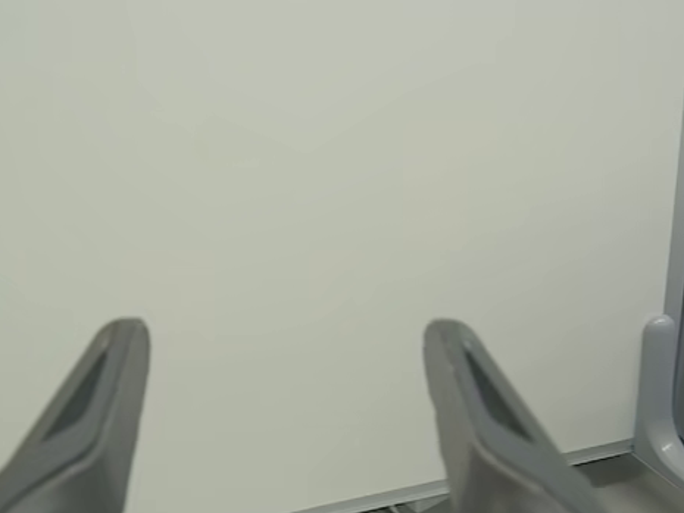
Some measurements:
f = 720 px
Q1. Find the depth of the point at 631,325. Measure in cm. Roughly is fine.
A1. Maybe 85 centimetres.

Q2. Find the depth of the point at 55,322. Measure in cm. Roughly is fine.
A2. Maybe 67 centimetres.

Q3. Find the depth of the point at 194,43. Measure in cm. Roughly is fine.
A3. Maybe 63 centimetres.

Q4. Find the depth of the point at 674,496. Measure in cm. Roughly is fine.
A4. Maybe 91 centimetres.

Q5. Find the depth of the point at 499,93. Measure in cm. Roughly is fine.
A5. Maybe 72 centimetres.

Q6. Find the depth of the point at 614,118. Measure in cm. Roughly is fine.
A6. Maybe 76 centimetres.

